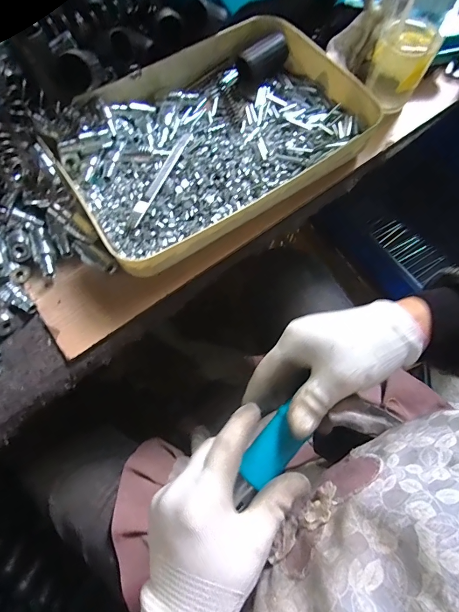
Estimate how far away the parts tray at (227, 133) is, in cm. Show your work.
Opposite edges: (93, 227), (356, 78)
True span ≈ 33.6 cm
Span in the image = sqrt((356 - 93)^2 + (227 - 78)^2) = 302 px
Focal length ≈ 350 px
Depth = focal length * true span / span in the image = 350 * 33.6 / 302 = 38.9 cm
